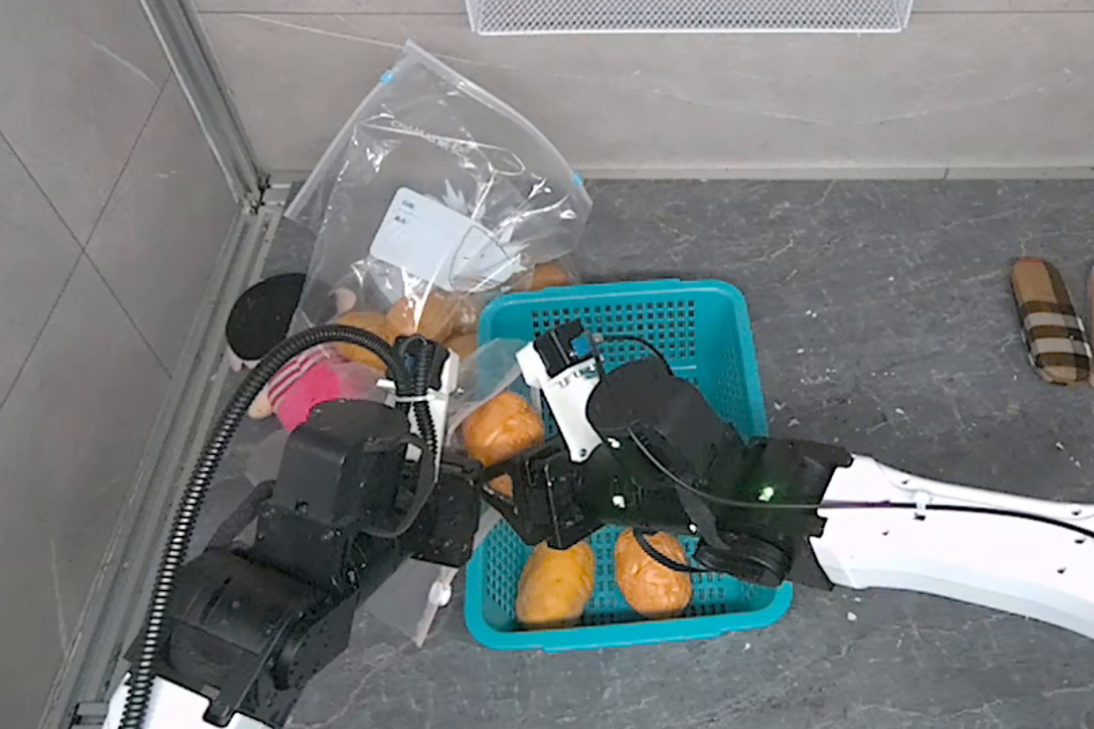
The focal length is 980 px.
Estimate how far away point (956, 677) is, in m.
0.85
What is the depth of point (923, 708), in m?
0.84
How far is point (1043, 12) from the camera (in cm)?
109.2
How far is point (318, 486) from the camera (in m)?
0.52
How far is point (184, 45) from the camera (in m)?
1.08
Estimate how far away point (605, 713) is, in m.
0.83
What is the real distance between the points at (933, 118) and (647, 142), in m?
0.35
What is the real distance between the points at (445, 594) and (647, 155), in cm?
66.2
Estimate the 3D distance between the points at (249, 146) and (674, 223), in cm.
53.6
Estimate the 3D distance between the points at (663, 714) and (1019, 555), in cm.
45.0
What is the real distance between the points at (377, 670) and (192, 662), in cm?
42.4
